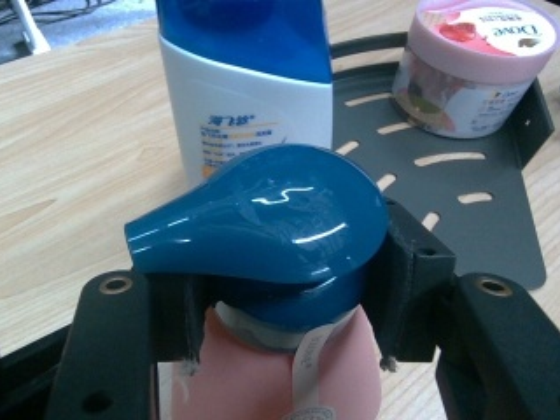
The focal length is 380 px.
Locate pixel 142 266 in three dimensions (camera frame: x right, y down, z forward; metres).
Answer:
(-0.028, 0.012, 0.075)

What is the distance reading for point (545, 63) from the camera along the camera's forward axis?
0.27m

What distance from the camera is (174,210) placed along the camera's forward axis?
7.5 cm

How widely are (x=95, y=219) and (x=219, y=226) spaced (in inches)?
7.85

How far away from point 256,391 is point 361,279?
0.03 metres

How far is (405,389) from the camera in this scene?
0.19 metres

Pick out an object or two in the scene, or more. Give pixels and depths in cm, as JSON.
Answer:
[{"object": "white bottle", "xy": [252, 97], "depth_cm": 11.4}]

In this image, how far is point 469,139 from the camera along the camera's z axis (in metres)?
0.31

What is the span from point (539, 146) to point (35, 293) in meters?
0.34

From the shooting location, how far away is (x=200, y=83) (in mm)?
110

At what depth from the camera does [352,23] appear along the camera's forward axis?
16.51 inches

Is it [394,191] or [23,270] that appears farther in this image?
[394,191]

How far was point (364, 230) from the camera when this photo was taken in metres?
0.08

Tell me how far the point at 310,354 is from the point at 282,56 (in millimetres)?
81

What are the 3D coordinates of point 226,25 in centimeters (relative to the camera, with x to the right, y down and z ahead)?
(-1.4, -4.9, 10.0)

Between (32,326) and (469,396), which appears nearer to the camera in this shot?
(469,396)

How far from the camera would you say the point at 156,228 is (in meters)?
0.07

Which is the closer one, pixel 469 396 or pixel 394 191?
pixel 469 396
